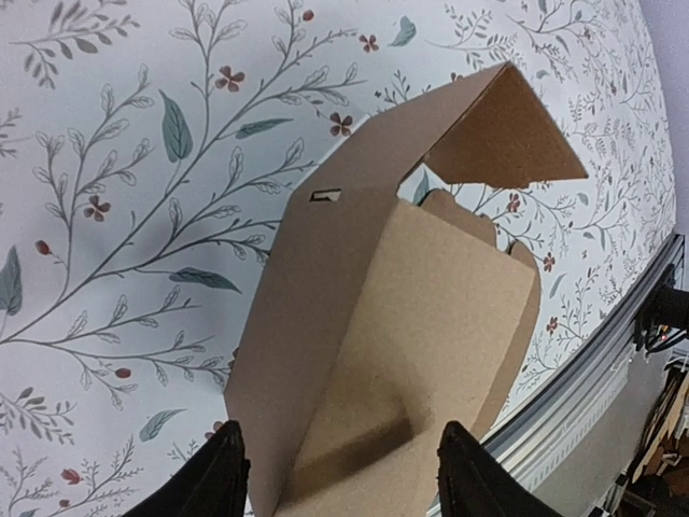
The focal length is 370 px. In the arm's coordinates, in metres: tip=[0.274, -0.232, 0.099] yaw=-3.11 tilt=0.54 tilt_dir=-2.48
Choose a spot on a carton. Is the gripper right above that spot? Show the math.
Carton: at (391, 323)
Spot straight below the gripper: (342, 442)
Error right in the picture ≈ 0.011 m
Error up in the picture ≈ 0.035 m
Picture right, in the arm's axes = (cos(yaw), sin(yaw)) = (cos(-3.11), sin(-3.11)) = (-1.000, -0.032)
Picture up, in the arm's axes = (-sin(yaw), cos(yaw)) = (0.032, -1.000)
Move = error right * picture right + error up * picture up = 0.011 * (-1.000, -0.032) + 0.035 * (0.032, -1.000) = (-0.010, -0.035) m
Goal = tip + move = (0.274, -0.232) + (-0.010, -0.035) = (0.264, -0.267) m
Length of the move = sqrt((-0.010)^2 + (-0.035)^2) = 0.036 m
Lined up (within 0.02 m)? 0.036 >= 0.02, so no
